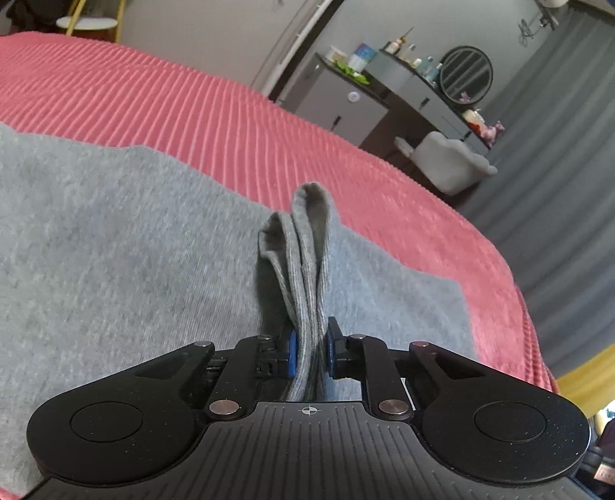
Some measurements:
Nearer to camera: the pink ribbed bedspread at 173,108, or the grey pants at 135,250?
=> grey pants
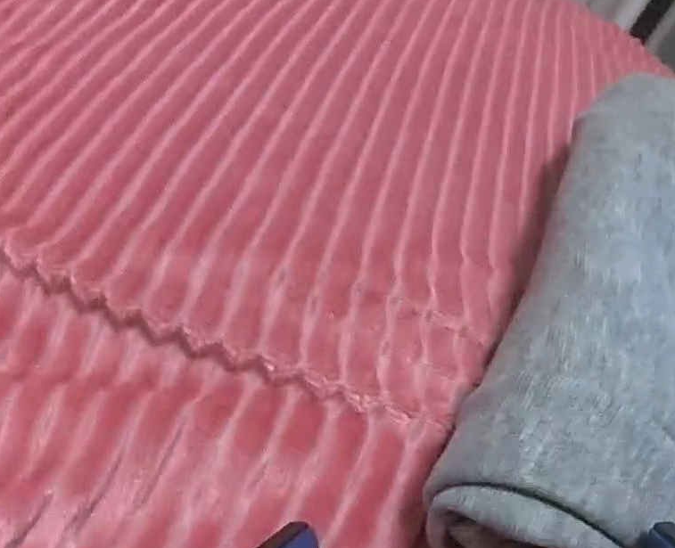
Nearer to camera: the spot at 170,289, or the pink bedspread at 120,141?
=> spot at 170,289
